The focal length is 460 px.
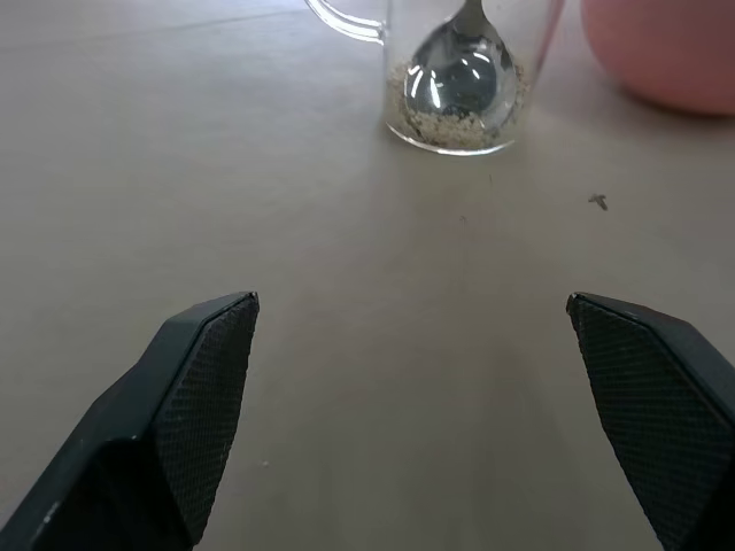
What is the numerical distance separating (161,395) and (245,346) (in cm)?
3.3

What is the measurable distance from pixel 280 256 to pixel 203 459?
0.094m

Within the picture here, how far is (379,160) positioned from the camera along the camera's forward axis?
7.73 inches

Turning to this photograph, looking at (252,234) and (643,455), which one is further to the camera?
(252,234)

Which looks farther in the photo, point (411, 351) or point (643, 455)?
point (411, 351)

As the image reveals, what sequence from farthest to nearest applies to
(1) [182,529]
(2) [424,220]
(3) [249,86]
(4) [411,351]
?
(3) [249,86] > (2) [424,220] > (4) [411,351] > (1) [182,529]

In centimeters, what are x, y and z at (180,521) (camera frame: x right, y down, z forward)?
(-2.7, 3.5, 6.3)

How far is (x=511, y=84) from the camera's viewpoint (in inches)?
7.31

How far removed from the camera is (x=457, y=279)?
151 mm

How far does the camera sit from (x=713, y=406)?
6.0 cm

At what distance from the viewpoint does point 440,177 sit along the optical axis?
0.191m

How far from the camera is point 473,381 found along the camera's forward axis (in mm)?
117

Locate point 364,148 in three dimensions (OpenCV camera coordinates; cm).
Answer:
(-0.2, -5.6, 20.1)

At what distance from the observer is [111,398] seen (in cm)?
6.1

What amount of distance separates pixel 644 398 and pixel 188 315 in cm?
7.9

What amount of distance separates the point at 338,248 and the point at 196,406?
0.099 metres

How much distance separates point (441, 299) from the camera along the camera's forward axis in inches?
5.67

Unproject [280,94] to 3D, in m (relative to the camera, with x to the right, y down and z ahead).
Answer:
(-0.043, -0.090, 0.224)

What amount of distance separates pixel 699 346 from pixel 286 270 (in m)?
0.114

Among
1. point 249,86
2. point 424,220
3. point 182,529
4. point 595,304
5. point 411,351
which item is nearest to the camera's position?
point 182,529

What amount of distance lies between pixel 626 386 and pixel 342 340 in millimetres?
73

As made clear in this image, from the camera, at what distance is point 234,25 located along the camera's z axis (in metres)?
0.268

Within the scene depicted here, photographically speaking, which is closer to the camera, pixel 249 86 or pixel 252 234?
pixel 252 234
